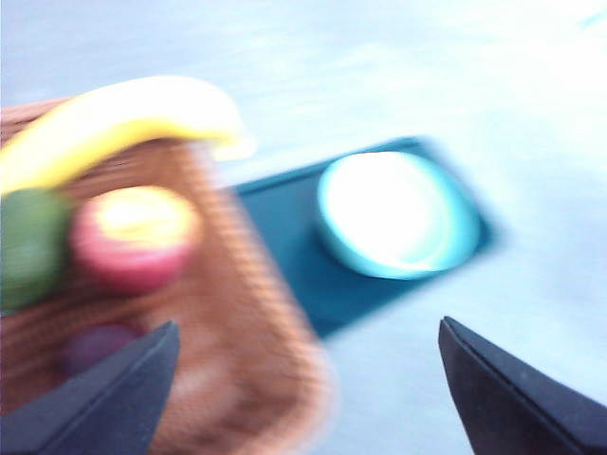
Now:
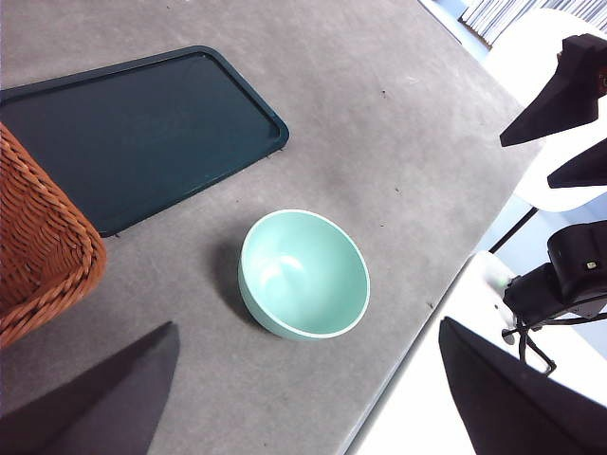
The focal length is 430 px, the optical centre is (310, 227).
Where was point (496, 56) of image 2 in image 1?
out of view
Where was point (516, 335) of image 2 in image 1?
out of view
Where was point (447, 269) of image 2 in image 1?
out of view
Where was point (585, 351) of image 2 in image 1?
out of view
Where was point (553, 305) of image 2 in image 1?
out of view
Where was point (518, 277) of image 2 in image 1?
out of view
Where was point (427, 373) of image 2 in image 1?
out of view
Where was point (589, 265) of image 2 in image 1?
out of view
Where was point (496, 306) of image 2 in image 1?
out of view
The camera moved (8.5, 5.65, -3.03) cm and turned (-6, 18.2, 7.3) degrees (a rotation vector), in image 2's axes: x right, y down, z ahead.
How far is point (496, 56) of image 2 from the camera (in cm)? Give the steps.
Same point in image 1: out of view, so can't triangulate
Depth: about 108.2 cm
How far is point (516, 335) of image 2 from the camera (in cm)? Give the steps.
Same point in image 1: out of view, so can't triangulate
Depth: about 52.1 cm
